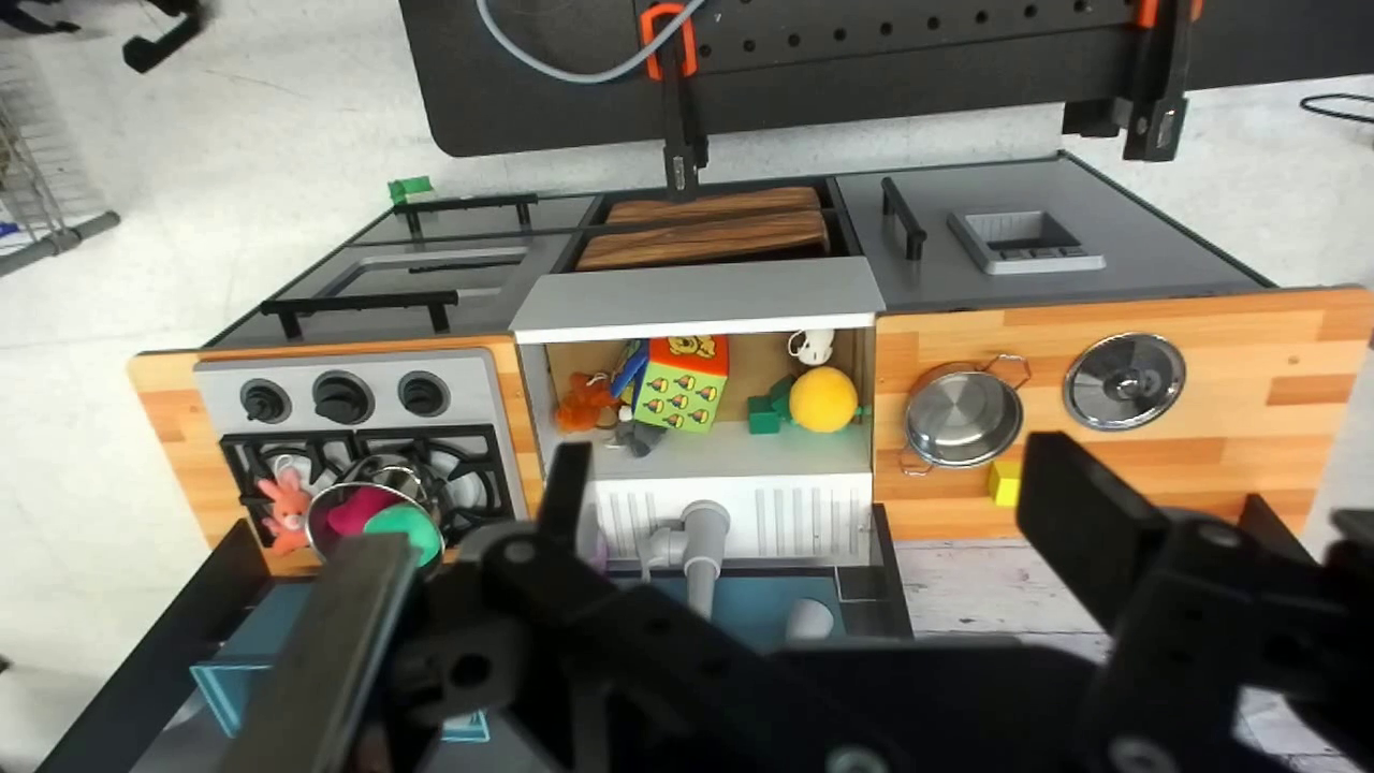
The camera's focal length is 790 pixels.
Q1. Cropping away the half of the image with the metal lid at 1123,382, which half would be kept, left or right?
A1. Left

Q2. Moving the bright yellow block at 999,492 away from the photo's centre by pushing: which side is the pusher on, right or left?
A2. Left

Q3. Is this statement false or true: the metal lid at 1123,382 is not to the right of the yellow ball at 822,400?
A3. False

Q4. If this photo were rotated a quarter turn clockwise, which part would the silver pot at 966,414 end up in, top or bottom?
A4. Bottom

